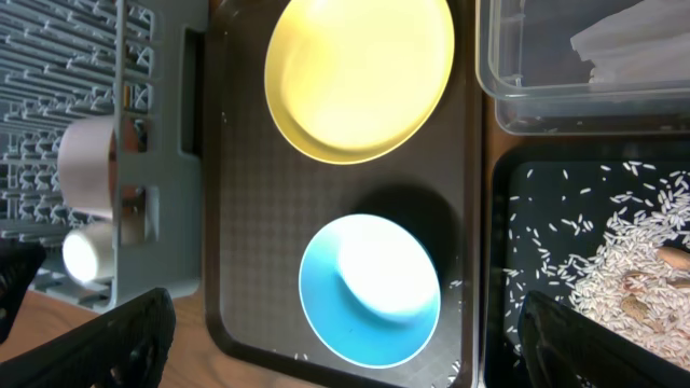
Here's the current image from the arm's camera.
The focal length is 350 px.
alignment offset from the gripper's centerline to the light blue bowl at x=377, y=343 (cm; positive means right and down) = [3, 17]
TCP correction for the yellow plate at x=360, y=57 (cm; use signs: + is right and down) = [2, -5]
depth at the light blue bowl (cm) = 30
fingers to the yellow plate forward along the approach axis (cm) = 28
